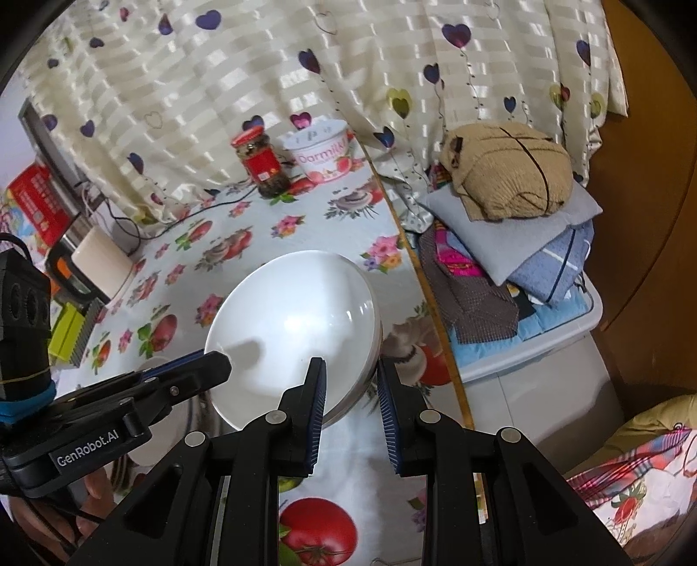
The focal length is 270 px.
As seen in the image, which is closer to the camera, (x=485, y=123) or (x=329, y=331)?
(x=329, y=331)

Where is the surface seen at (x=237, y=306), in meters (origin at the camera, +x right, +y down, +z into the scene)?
(-0.075, 0.007, 0.172)

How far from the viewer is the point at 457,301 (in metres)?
0.528

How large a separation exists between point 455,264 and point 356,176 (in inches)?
11.11

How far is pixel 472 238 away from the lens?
1.596 feet

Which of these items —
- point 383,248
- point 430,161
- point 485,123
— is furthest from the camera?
point 430,161

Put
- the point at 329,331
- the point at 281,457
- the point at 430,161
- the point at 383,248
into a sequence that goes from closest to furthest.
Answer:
the point at 281,457 < the point at 329,331 < the point at 383,248 < the point at 430,161

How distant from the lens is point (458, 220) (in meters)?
0.511

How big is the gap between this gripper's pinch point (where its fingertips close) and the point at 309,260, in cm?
7.4

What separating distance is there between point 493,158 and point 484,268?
218 millimetres

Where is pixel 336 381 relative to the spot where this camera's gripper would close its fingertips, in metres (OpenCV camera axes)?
(-0.008, 0.012, 0.017)

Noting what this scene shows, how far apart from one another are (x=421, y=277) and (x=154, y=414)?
0.239 m

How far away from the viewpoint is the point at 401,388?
3.86 inches

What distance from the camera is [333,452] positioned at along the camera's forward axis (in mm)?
191

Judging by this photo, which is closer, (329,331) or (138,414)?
(138,414)

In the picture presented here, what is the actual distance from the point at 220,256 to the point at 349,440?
0.356 meters

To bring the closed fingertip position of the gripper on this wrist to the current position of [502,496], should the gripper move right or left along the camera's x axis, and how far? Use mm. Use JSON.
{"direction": "right", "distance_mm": 40}

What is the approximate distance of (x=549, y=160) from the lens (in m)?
0.360

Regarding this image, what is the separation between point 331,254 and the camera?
0.158m

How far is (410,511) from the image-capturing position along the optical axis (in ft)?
0.480

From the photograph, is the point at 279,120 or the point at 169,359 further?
the point at 279,120

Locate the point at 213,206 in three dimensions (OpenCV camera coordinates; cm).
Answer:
(-32.1, -21.6, 55.9)

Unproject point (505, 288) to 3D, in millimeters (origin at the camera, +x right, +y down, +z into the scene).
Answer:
(341, -16, 510)

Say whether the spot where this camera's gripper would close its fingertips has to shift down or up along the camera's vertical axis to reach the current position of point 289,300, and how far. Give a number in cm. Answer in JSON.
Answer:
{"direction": "up", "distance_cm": 3.4}

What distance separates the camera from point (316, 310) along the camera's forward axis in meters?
0.175

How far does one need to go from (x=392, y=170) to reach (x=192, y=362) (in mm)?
558

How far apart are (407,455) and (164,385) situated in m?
0.113
